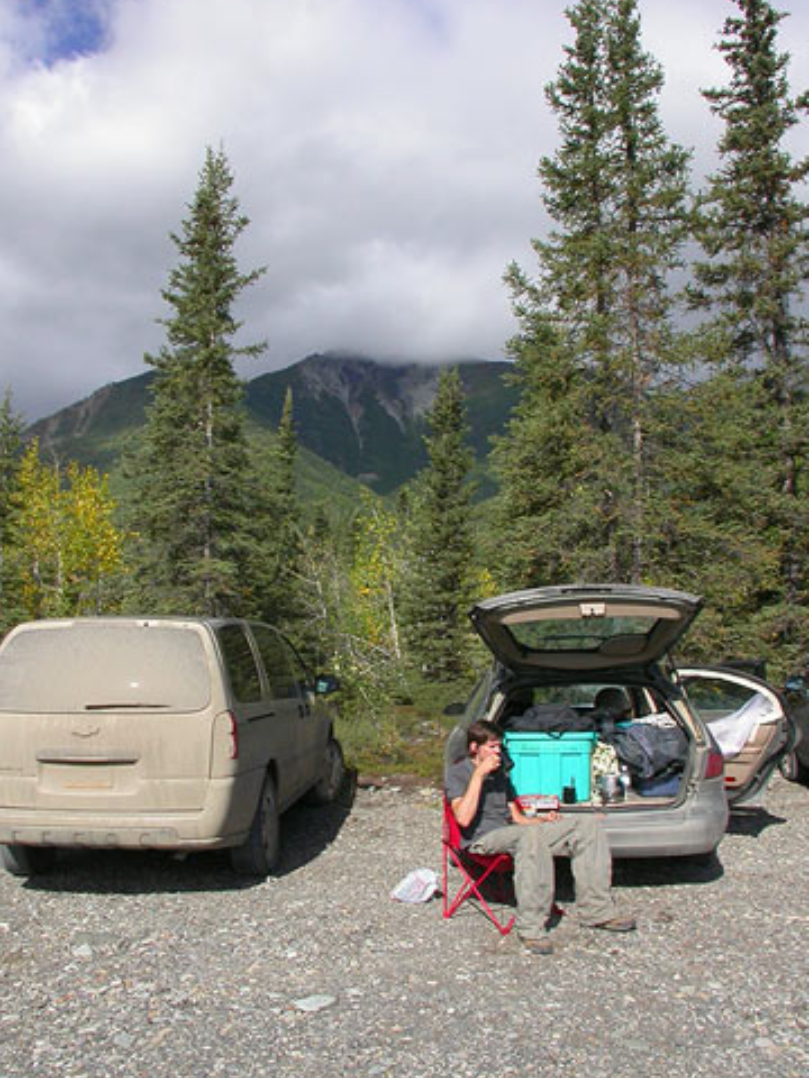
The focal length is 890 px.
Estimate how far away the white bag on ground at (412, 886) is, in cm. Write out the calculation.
Endpoints: (391, 890), (440, 890)
Actual size ≈ 33.2 cm
Size in pixels = 440 − 391 = 49 px
Depth = focal length × actual size ÷ size in pixels = 890 × 33.2 ÷ 49 = 603.0 cm
